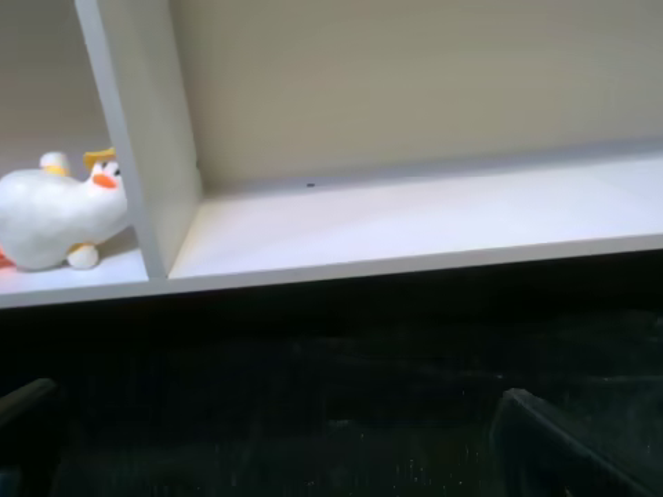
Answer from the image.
Q: What left-right shift would put the TCP in line with the white duck? In inches, please. Tell me briefly.
A: Best guess: 6.7 in left.
Q: How far must I push the gripper forward so the fingertips line up with the white duck? In inches, please. Tell me briefly.
A: 8.7 in more.
